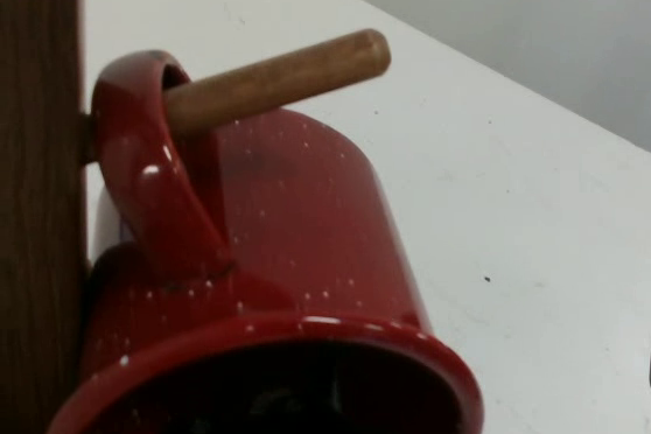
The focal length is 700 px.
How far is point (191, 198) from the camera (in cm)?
13.7
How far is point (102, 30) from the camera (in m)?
0.407
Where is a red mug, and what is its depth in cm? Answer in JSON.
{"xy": [291, 286], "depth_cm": 14.1}
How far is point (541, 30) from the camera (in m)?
0.857
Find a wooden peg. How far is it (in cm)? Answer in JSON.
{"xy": [274, 83], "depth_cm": 13.6}
